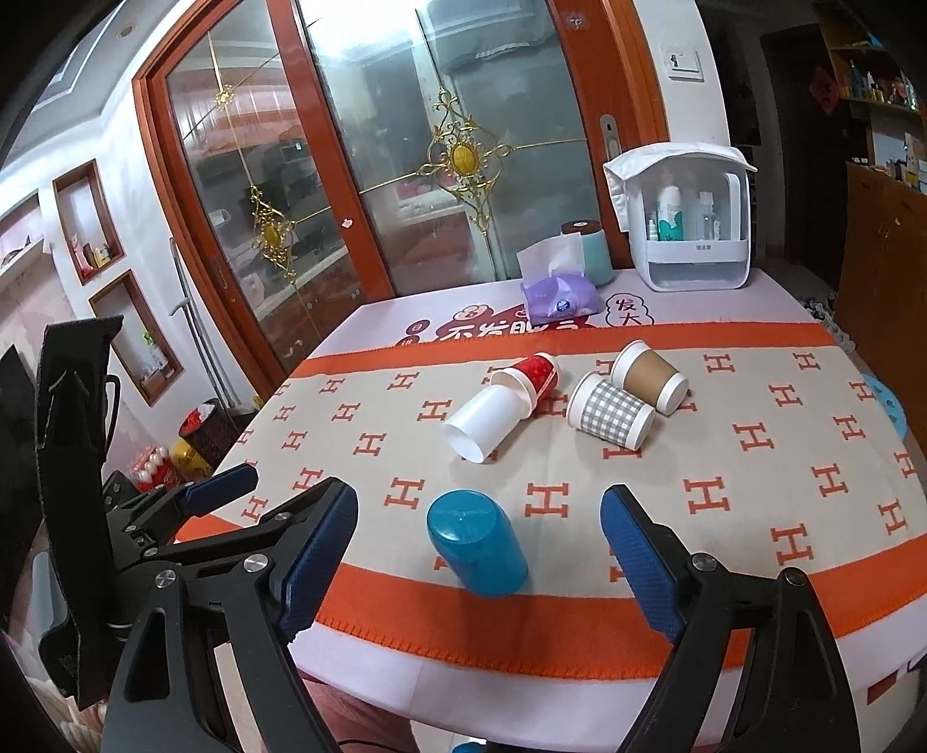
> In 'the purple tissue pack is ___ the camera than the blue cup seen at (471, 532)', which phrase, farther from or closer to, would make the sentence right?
Farther from.
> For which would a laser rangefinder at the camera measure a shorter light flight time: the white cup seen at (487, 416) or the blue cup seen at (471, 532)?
The blue cup.
